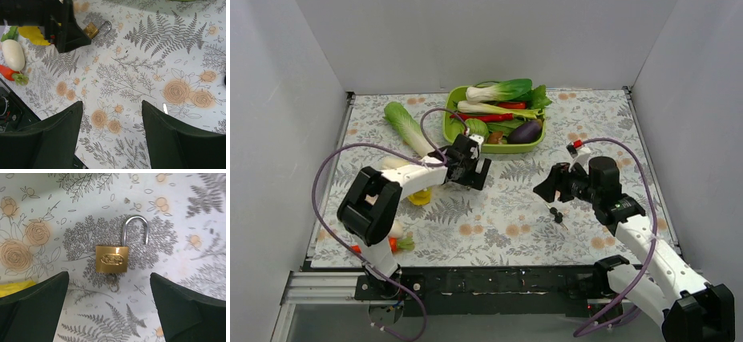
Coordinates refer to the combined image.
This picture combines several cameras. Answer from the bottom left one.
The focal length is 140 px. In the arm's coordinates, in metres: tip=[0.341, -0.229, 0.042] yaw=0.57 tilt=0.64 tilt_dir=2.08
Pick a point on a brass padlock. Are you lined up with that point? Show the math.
Brass padlock: at (112, 259)
Going straight down, the gripper lands at: (108, 272)
Gap right in the image ≈ 0.005 m
Gap up in the image ≈ 0.015 m
Image right, in the arm's axes = (cos(yaw), sin(yaw)) = (cos(0.57), sin(0.57)) = (0.842, 0.540)
Image up, in the arm's axes = (-sin(yaw), cos(yaw)) = (-0.540, 0.842)
Move = gap right × image right + gap up × image up = 0.005 × (0.842, 0.540) + 0.015 × (-0.540, 0.842) = (-0.004, 0.015) m
New position = tip + move = (0.341, -0.229) + (-0.004, 0.015) = (0.337, -0.214) m
Length of the move = √((-0.004)² + 0.015²) = 0.016 m
Lined up (within 0.02 m)? 0.016 < 0.02, so yes
